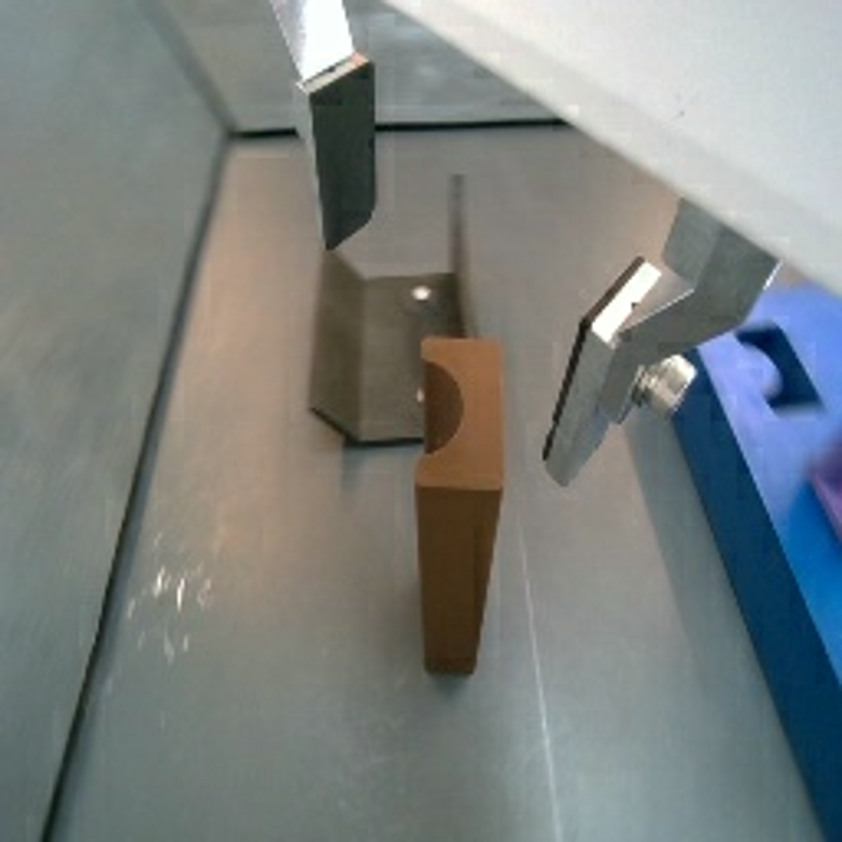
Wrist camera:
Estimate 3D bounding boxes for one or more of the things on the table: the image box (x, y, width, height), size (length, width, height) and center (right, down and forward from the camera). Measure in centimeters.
- brown block: [414, 339, 89, 335], [4.8, 2.8, 15.0], [1.5, 4.3, 23.5] cm

